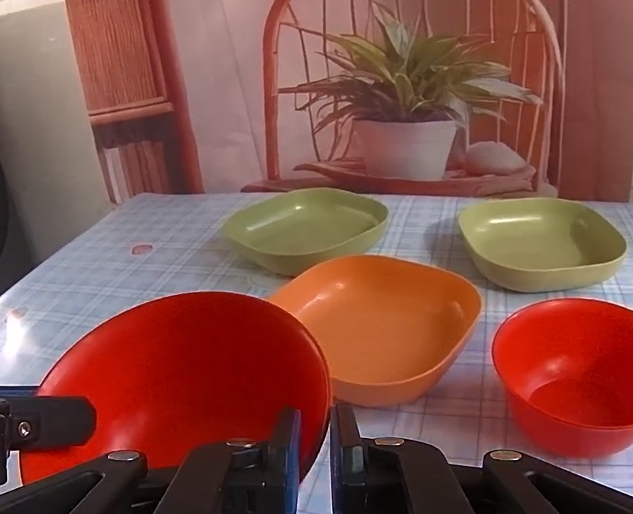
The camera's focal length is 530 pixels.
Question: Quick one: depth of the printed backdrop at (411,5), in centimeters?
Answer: 64.0 cm

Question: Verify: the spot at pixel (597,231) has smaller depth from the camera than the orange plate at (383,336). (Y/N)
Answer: N

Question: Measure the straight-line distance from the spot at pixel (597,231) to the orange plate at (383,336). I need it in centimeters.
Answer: 24.5 cm

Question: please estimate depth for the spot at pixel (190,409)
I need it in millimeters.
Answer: 190 mm

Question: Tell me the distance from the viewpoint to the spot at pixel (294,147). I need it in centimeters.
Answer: 78.7 cm

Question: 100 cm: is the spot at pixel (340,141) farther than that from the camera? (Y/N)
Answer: N

